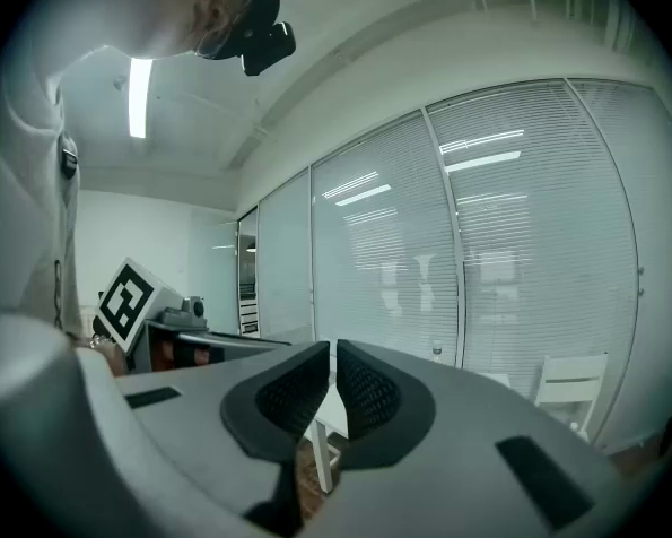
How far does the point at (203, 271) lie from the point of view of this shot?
247.0 centimeters
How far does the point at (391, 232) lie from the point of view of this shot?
103.4 centimeters
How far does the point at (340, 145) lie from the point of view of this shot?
129.8 centimeters
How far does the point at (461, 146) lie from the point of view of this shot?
72.4 centimeters
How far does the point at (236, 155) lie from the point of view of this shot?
271.1 centimeters
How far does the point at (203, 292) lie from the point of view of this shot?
243.0 centimeters
